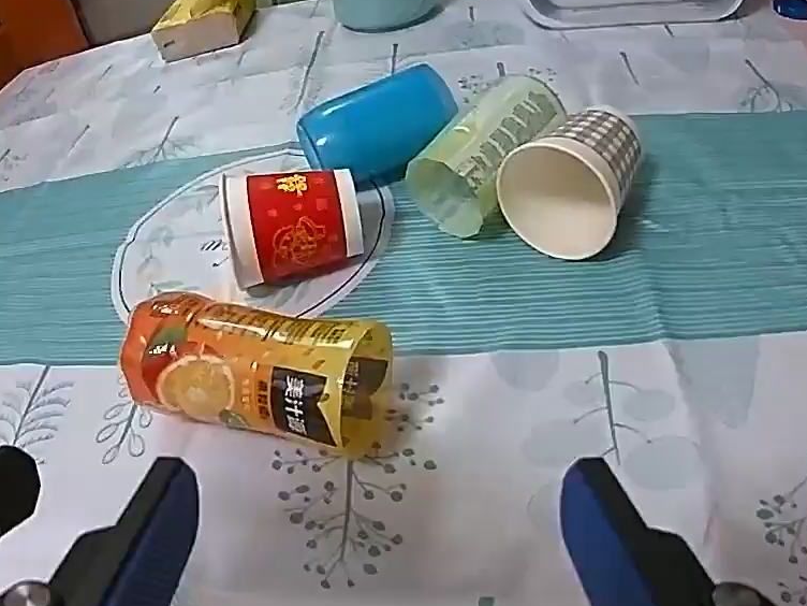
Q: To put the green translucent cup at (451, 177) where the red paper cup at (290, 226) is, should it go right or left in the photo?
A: left
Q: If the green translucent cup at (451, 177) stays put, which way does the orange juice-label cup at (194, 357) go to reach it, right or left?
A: right
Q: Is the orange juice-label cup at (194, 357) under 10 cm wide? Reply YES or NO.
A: YES
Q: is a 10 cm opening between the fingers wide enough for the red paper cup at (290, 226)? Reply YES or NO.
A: YES
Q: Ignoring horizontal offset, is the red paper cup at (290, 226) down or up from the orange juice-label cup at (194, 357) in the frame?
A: up
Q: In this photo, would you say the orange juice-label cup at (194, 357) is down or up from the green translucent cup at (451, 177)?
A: down
